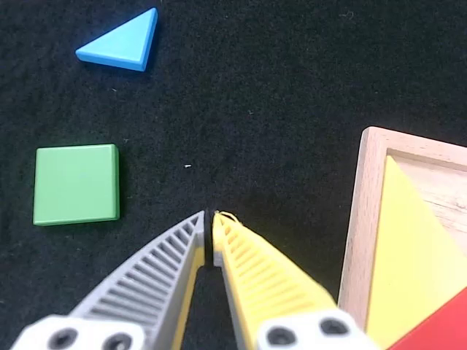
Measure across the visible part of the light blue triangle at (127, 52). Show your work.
Physical span ≈ 2.5 cm
Endpoints: (114, 29), (137, 71)
Span in the image = √((137 - 114)² + (71 - 29)²) = 48 px
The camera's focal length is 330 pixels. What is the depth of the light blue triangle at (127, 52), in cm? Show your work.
Distance from the camera = focal length · physical span / span in the image = 330 · 2.5 / 48 = 17.2 cm
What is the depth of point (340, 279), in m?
0.156
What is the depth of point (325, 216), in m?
0.163
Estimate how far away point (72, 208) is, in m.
0.149
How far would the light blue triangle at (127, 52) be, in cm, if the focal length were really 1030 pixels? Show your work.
Distance from the camera = focal length · physical span / span in the image = 1030 · 2.5 / 48 = 53.6 cm
